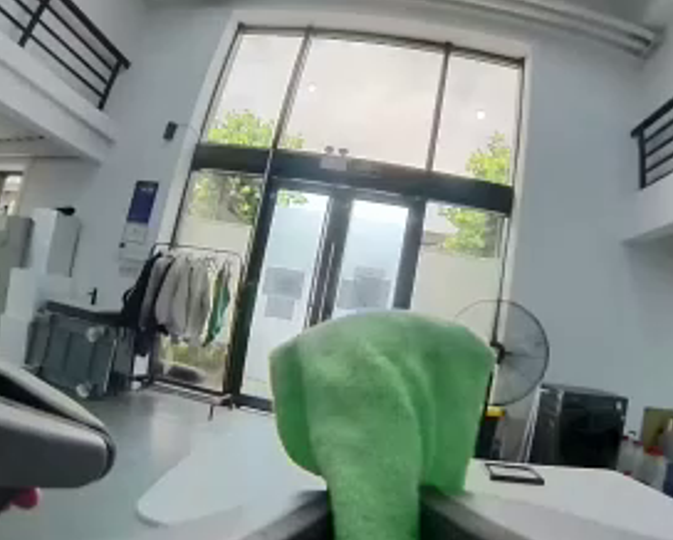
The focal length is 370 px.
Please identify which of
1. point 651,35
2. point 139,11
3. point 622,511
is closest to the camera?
point 622,511

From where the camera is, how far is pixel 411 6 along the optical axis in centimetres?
396.3

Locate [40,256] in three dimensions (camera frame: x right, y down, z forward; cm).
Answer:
(-321.3, -19.8, 357.2)

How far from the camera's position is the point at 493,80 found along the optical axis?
4.043 metres

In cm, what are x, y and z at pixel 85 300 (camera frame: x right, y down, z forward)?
(-278.2, 29.8, 377.6)

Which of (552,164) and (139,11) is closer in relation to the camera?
(552,164)

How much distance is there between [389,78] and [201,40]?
2.344 meters

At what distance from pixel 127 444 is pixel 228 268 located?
1.804 m

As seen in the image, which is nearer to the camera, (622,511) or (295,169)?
(622,511)

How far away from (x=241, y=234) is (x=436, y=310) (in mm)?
2224

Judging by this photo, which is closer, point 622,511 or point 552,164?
point 622,511

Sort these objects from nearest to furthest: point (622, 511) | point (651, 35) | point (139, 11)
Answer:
point (622, 511) < point (651, 35) < point (139, 11)

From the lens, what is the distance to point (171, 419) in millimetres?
3051

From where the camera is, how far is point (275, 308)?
12.601 ft

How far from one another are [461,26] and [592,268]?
314.7 centimetres

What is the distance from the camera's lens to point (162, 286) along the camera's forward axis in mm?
3349

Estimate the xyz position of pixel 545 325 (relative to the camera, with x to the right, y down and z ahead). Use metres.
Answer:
(2.016, 0.521, 3.238)

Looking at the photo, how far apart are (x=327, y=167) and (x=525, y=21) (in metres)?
2.965

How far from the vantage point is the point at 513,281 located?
334.9 centimetres

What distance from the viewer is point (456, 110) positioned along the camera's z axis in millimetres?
4012

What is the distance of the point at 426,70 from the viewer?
13.594 feet

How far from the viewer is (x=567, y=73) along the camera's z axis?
365.4cm

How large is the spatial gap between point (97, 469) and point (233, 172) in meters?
4.265
